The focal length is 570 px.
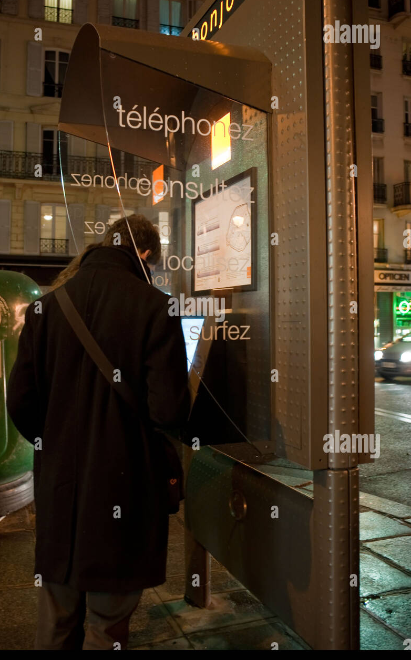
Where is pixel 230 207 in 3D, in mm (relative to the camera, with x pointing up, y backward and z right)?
(669, -3124, 138)

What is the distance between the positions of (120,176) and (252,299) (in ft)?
3.02

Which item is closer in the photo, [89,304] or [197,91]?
[89,304]

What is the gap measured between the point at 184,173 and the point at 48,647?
266 cm

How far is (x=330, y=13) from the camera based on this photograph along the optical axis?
94.5 inches

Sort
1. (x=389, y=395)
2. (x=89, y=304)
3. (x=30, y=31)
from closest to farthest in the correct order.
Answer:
(x=89, y=304) < (x=389, y=395) < (x=30, y=31)

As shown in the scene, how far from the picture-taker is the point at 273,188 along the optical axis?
2.68 metres

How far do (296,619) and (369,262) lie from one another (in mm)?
1621

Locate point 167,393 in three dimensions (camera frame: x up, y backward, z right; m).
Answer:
(-0.23, -2.12, -0.14)

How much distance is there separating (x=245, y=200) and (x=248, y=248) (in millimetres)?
251

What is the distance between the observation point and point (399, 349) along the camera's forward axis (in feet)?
51.2

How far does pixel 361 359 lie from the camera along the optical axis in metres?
2.41

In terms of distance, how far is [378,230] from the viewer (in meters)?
27.9

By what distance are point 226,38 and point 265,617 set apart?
331 cm

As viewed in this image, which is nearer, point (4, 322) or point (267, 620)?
point (267, 620)

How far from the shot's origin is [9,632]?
304cm

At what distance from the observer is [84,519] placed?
6.96 feet

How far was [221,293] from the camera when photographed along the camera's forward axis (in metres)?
3.24

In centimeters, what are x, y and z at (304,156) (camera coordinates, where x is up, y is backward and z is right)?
(73, -240, 41)

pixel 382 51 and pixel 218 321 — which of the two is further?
pixel 382 51

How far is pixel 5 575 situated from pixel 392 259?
2671cm

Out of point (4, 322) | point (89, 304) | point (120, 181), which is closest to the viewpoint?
point (89, 304)

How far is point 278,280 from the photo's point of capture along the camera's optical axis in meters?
2.63
